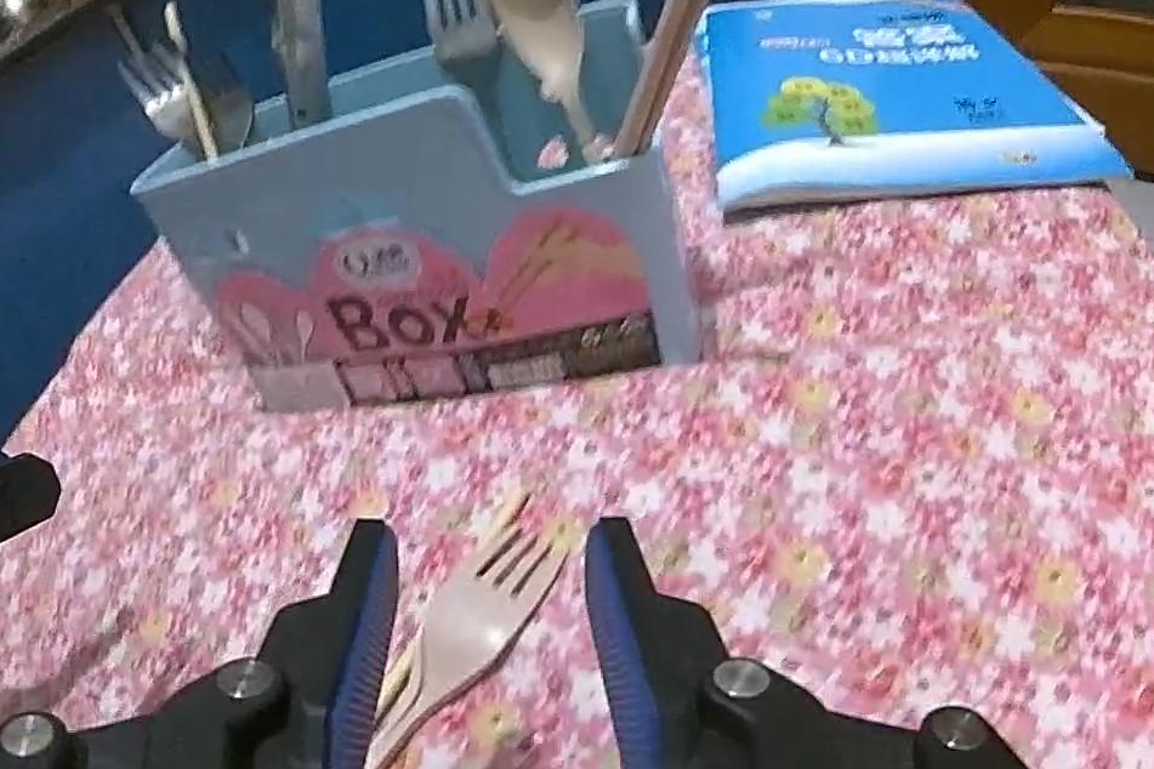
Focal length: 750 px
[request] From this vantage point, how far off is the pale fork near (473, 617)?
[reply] roughly 7.9 in
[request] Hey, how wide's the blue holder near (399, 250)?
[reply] roughly 5.2 in
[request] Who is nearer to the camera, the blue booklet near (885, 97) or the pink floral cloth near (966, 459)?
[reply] the pink floral cloth
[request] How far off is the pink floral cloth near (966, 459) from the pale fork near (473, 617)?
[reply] roughly 5.8 in
